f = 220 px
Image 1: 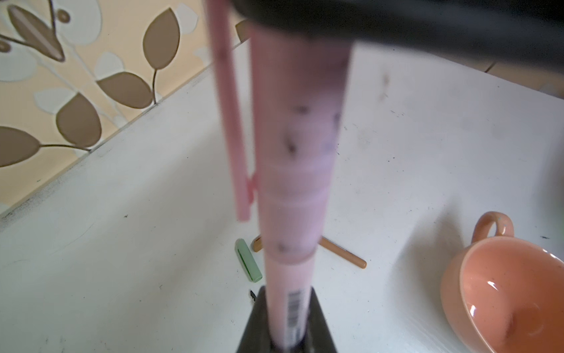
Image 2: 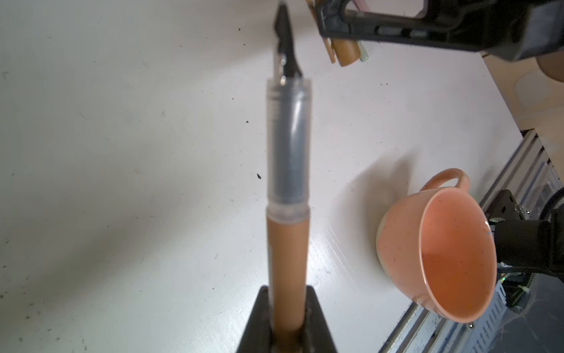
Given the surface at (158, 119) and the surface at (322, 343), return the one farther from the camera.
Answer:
the surface at (158, 119)
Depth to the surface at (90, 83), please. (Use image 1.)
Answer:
approximately 16.6 in
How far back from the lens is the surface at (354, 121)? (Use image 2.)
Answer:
approximately 11.4 in
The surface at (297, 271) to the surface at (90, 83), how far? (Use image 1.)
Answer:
approximately 21.5 in
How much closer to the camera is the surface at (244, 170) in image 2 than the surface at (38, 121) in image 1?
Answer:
6.7 in
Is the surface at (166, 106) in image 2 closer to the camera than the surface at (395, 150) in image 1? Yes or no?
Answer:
yes
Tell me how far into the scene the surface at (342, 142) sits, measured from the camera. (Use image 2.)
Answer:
approximately 10.9 in
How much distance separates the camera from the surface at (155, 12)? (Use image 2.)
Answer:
approximately 8.6 in
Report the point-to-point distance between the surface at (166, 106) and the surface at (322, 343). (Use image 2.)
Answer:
approximately 8.5 in
